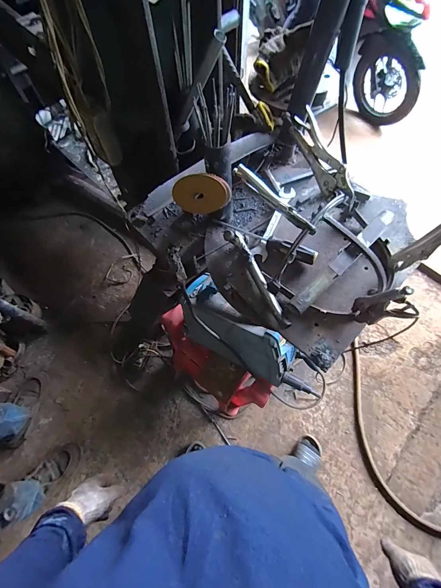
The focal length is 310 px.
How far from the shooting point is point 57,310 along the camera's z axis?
4.910 feet

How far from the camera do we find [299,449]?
1.20 m

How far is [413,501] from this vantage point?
1.16 metres

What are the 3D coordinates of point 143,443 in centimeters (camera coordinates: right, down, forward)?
(-31.5, 60.9, 126.4)

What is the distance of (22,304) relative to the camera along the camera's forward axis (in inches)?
55.80

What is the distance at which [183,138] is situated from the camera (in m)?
0.74

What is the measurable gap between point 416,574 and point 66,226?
186.6cm

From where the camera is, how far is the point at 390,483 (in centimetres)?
118.9

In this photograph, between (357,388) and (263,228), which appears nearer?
(263,228)

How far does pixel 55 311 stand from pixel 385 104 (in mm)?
2370

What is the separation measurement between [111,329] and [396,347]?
4.209ft

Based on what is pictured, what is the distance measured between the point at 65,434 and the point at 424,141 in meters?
2.83

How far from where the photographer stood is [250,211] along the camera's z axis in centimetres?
72.9

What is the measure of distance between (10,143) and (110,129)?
1.34 metres

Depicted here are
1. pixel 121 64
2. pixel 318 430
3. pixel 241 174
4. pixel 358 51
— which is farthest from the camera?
pixel 358 51

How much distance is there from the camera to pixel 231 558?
24.5cm

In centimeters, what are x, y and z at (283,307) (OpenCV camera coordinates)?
(12.1, 2.7, 60.1)

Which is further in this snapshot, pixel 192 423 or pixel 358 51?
pixel 358 51

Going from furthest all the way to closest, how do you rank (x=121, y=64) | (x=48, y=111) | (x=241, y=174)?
(x=48, y=111) > (x=121, y=64) > (x=241, y=174)

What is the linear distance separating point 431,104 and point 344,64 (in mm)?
1970

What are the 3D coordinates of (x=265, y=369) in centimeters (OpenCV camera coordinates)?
(14.4, 24.2, 99.8)

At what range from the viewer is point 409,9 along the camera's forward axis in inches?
62.39
